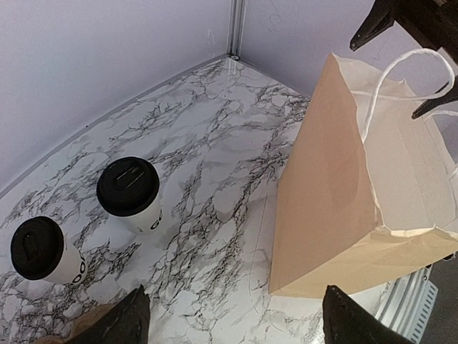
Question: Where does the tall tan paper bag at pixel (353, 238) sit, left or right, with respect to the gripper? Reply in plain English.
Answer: The side of the gripper that the tall tan paper bag at pixel (353, 238) is on is the right.

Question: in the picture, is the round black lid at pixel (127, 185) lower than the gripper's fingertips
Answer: No.

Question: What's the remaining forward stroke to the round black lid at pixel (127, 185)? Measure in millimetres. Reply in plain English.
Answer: Moving straight along its axis, the tool tip reaches the level of the round black lid at pixel (127, 185) after 195 millimetres.

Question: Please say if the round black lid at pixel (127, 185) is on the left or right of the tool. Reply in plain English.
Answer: The round black lid at pixel (127, 185) is positioned to the gripper's left.

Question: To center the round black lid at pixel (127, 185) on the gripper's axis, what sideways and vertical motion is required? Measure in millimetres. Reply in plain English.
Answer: The alignment correction needed for the round black lid at pixel (127, 185) in the gripper's frame is 137 millimetres to the left and 44 millimetres down.

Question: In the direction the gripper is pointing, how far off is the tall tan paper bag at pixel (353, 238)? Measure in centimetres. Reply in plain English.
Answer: The approach depth from the fingertips to the tall tan paper bag at pixel (353, 238) is about 5.1 centimetres.

